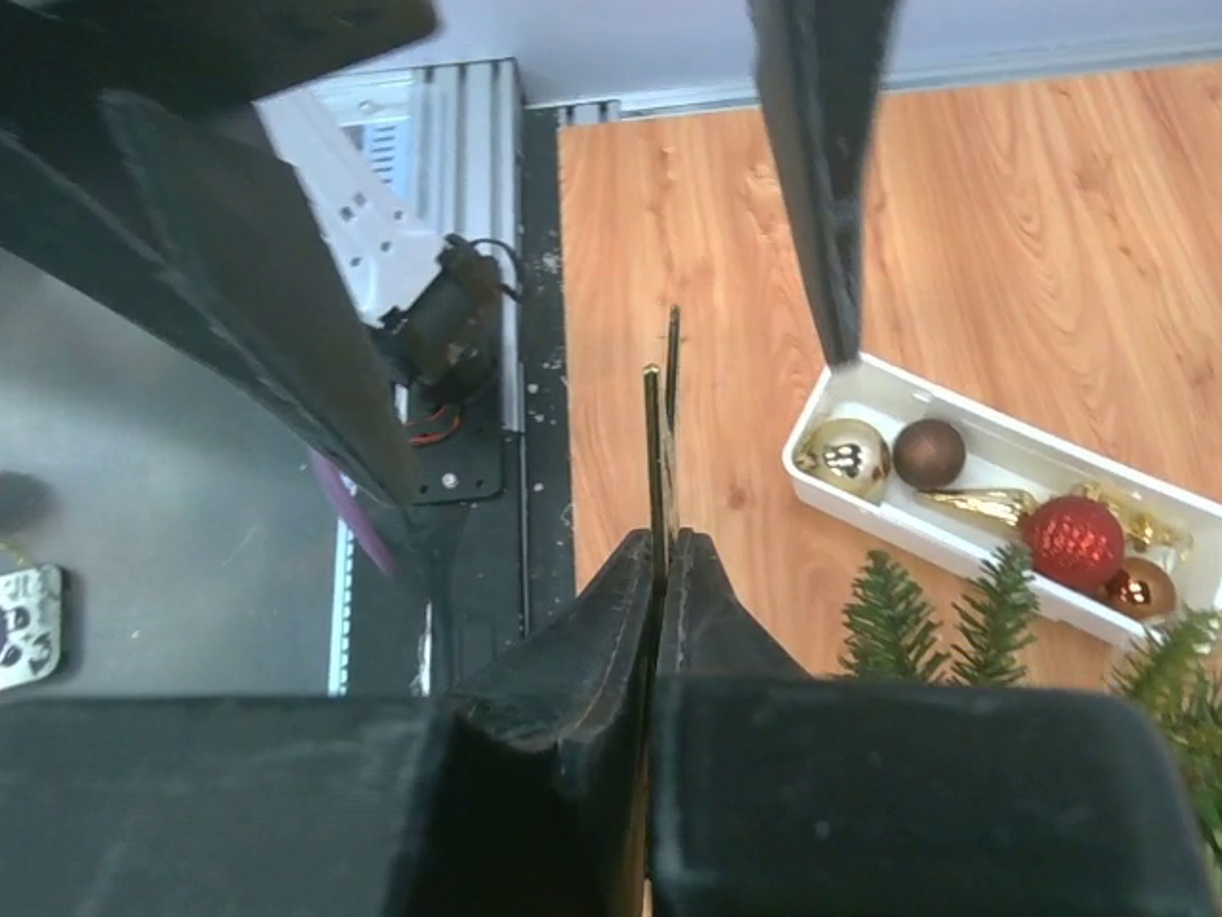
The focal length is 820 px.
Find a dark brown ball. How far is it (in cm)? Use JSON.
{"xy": [932, 453], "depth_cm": 52.9}
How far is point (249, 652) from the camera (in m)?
0.548
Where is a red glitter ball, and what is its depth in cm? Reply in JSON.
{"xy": [1072, 526], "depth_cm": 47.9}
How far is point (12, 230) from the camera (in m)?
0.102
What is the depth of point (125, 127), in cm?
11.1
